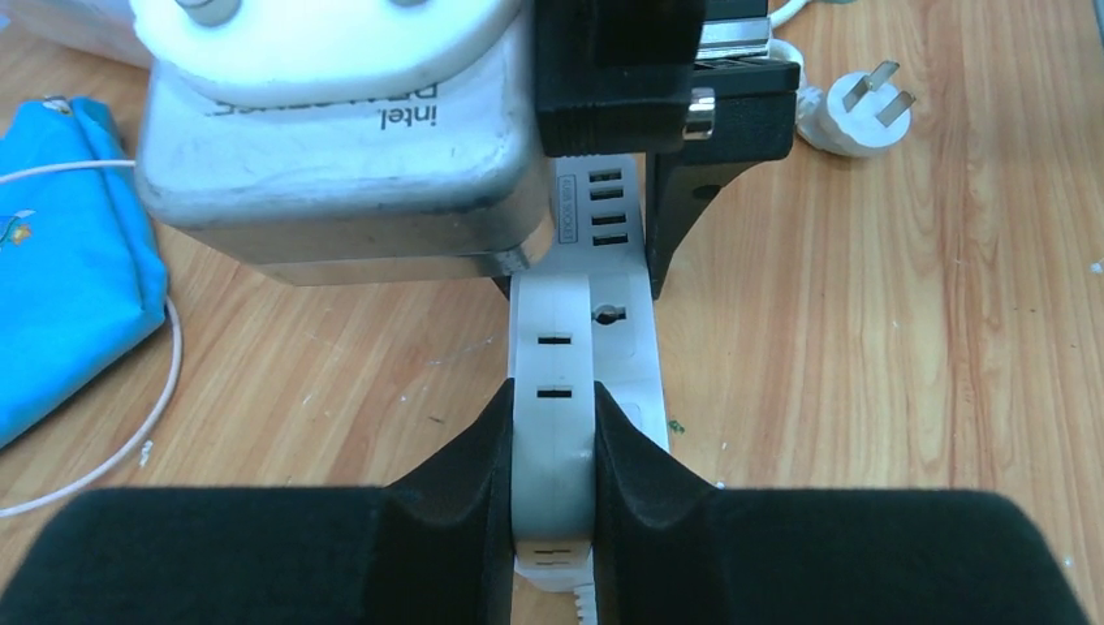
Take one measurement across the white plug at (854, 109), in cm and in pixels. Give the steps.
Physical size ≈ 3.5 cm
Edge pixels: (844, 76), (869, 155)
Size in pixels = √((869 − 844)² + (155 − 76)²) = 83 px
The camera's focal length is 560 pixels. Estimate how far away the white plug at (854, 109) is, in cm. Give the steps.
Depth = focal length × physical size ÷ size in pixels = 560 × 3.5 ÷ 83 = 23.6 cm
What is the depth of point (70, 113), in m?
0.301
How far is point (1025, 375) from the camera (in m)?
0.188
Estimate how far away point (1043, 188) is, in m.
0.224
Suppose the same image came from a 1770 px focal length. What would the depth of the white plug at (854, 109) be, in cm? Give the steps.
Depth = focal length × physical size ÷ size in pixels = 1770 × 3.5 ÷ 83 = 74.6 cm
